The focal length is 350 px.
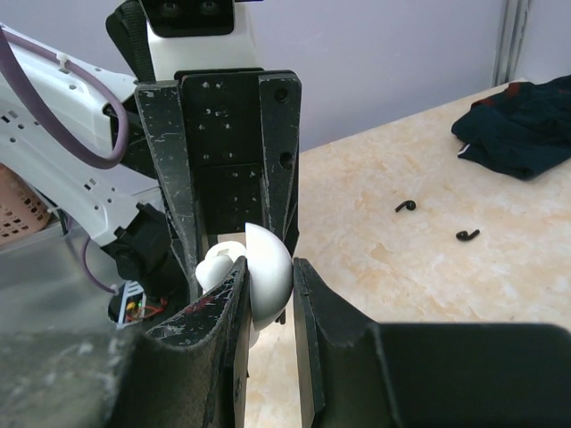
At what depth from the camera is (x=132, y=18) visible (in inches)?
8.83

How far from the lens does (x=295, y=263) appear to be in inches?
5.32

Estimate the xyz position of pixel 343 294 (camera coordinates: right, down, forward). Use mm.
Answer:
(79, 105, 474)

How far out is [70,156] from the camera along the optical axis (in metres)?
0.406

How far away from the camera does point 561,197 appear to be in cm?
49.6

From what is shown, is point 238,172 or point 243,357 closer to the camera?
point 243,357

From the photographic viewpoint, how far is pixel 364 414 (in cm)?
4.9

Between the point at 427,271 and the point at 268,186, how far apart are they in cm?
36.0

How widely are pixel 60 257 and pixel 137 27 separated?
2.048 ft

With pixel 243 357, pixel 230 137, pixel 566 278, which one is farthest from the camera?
pixel 566 278

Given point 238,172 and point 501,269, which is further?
point 501,269

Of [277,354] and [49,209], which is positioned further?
[49,209]

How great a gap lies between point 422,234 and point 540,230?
0.150 meters

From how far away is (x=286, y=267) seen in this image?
5.37 inches

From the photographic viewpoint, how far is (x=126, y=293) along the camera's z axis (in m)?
0.570

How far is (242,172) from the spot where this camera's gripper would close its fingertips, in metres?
0.077

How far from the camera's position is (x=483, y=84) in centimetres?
79.6

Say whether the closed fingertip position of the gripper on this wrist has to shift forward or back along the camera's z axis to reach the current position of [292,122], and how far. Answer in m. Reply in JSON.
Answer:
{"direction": "forward", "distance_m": 0.031}

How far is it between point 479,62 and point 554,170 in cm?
35.1

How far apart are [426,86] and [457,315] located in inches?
21.78

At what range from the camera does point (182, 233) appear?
0.171m

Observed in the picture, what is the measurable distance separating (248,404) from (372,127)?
2.095 ft

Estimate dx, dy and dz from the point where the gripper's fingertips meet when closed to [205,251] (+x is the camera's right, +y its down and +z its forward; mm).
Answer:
(-38, -2, 35)

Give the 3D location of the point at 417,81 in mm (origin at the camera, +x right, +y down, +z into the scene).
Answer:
(288, -296, 761)

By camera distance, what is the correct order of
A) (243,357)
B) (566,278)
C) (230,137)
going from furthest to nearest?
(566,278), (230,137), (243,357)

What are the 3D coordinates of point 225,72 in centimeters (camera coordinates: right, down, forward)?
(-3.1, -7.6, 18.2)

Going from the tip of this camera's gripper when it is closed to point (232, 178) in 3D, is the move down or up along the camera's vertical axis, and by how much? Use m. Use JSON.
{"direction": "up", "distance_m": 0.043}
